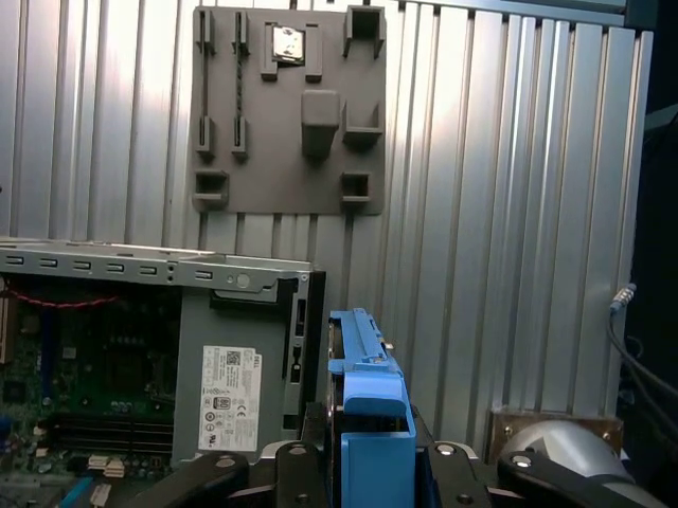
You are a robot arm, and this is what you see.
### How far is the point at x=424, y=367 from where the picture was taken? Round it.
The point at x=424, y=367 sits about 47 cm away.

### Estimate the distance that separates the grey fixture plate at x=287, y=106 and the light-blue carrier rail at x=368, y=386. Round it.
Roughly 39 cm in a straight line.

### What's the depth to the light-blue carrier rail at x=368, y=386? Round it.
The light-blue carrier rail at x=368, y=386 sits about 12 cm away.

### Compare the point at x=103, y=124 with the point at x=392, y=472: which one is closer to the camera?
Going with the point at x=392, y=472.

### Do you think the point at x=350, y=101 or the point at x=189, y=315 is closer to the camera?
It's the point at x=189, y=315.

### How far back from the lens is the grey fixture plate at x=287, y=106? Round it.
Close to 45 cm.

